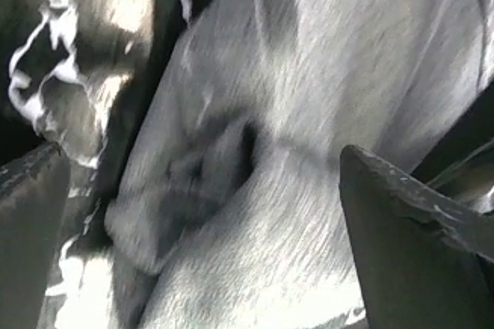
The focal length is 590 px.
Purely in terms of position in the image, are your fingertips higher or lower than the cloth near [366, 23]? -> Lower
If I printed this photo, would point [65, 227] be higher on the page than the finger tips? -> No
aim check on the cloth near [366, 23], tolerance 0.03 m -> No
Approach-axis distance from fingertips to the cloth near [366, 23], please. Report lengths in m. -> 0.070
